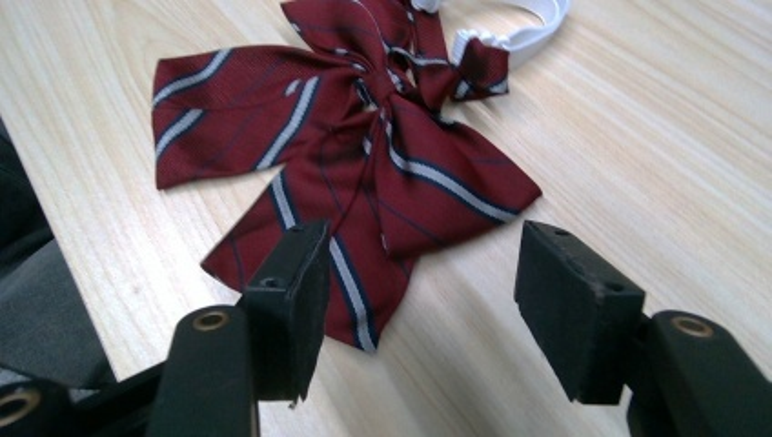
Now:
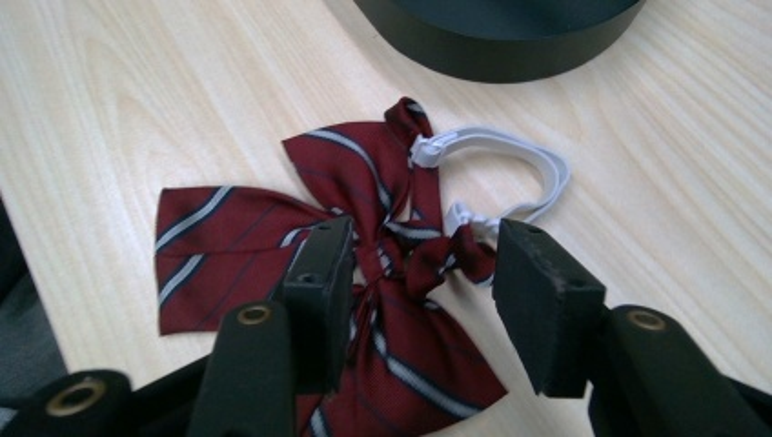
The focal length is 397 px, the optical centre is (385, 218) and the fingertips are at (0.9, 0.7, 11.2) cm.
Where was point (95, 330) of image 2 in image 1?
[85, 195]
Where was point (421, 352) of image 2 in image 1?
[444, 153]
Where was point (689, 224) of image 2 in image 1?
[694, 43]
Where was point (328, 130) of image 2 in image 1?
out of view
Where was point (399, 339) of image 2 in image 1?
[419, 143]
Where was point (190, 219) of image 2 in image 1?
[188, 81]
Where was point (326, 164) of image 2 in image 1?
[327, 15]
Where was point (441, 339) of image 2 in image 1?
[463, 154]
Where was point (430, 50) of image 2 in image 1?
out of view
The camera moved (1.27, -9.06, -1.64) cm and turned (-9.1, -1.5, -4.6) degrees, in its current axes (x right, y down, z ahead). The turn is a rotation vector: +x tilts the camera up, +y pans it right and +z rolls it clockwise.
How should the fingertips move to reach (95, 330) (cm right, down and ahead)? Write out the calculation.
Match in image 1: (85, 195)
Lens distortion: small
With the camera's turn undone = (85, 195) rotated by (9.1, 1.5, 4.6) degrees = (99, 108)
Disparity in y = 108 − 330 = -222 px
Pixels from centre = 108 − 218 = -110 px
Depth = (focal length × move down − pixels from centre × move ahead) ÷ disparity = (397 × (-9.06) − (-110) × (-1.64)) ÷ (-222) = (-3596.82 − 180.4) ÷ (-222) = -3777.22 ÷ (-222) = 17.0 cm
Right of the camera ≈ -12.6 cm
Down from the camera ≈ 4.9 cm
From the fingertips = (right, down, depth) − fingertips = (-12.6, 4.9, 17.0) − (0.9, 0.7, 11.2) = (-13.5, 4.2, 5.8) cm
Between the fingers? no
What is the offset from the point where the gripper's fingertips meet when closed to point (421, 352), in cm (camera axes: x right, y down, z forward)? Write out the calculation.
Match in image 1: (444, 153)
Lens distortion: small
With the camera's turn undone = (444, 153) rotated by (9.1, 1.5, 4.6) degrees = (465, 91)
Disparity in y = 91 − 352 = -261 px
Pixels from centre = 91 − 218 = -127 px
Depth = (focal length × move down − pixels from centre × move ahead) ÷ disparity = (397 × (-9.06) − (-127) × (-1.64)) ÷ (-261) = (-3596.82 − 208.28) ÷ (-261) = -3805.1 ÷ (-261) = 14.6 cm
Right of the camera = (x − centre x) × depth ÷ focal length = (421 − 385) × 14.6 ÷ 397 = 1.3 cm
Down from the camera = (y − centre y) × depth ÷ focal length = (352 − 218) × 14.6 ÷ 397 = 4.9 cm
From the fingertips = (right, down, depth) − fingertips = (1.3, 4.9, 14.6) − (0.9, 0.7, 11.2) = (0.4, 4.2, 3.4) cm
Between the fingers? no
